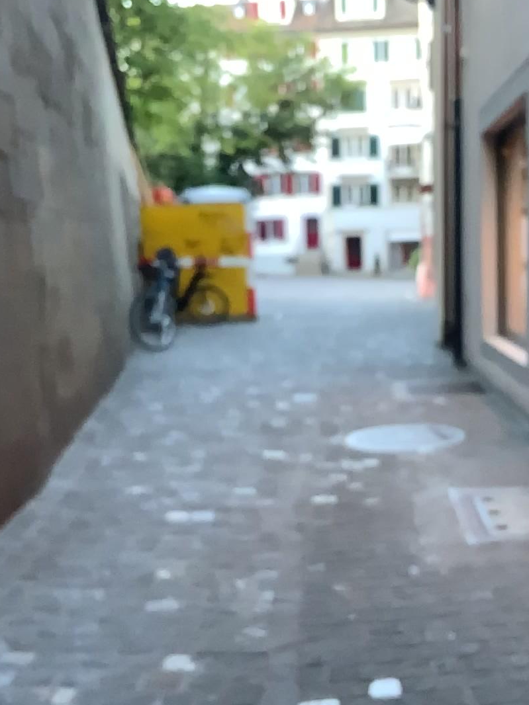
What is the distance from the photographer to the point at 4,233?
496 centimetres

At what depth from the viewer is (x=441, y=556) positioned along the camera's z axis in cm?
391

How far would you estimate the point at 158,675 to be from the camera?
9.86 ft

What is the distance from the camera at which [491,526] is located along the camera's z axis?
423 cm

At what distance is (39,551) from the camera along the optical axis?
412cm

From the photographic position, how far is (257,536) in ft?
14.1

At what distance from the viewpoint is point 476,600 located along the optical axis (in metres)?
3.42

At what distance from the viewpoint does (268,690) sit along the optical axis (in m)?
2.88

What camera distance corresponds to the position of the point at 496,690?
9.02 feet
